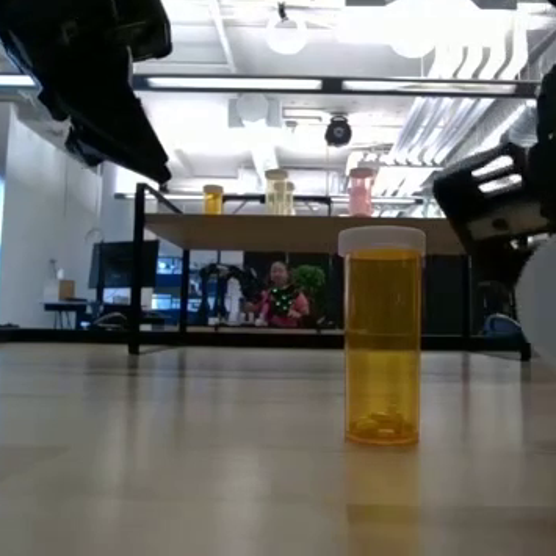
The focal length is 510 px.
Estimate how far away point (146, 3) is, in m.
0.374
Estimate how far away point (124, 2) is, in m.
0.371
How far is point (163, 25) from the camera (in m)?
0.387
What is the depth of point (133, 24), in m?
0.371
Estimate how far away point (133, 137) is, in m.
0.353
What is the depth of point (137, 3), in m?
0.373
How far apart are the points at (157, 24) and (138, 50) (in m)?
0.032
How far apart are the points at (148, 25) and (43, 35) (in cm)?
10.9
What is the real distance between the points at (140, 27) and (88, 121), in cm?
9.0
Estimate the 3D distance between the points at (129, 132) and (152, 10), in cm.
9.9
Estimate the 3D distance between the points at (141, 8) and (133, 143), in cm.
10.5
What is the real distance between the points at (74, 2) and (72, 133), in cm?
15.2
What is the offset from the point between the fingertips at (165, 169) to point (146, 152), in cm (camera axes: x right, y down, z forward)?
-0.7, -0.8, -2.2
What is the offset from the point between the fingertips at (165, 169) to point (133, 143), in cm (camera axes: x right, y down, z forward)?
-1.5, -1.3, -2.5
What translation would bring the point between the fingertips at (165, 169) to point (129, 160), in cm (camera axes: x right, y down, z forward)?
-3.1, -1.0, 1.3
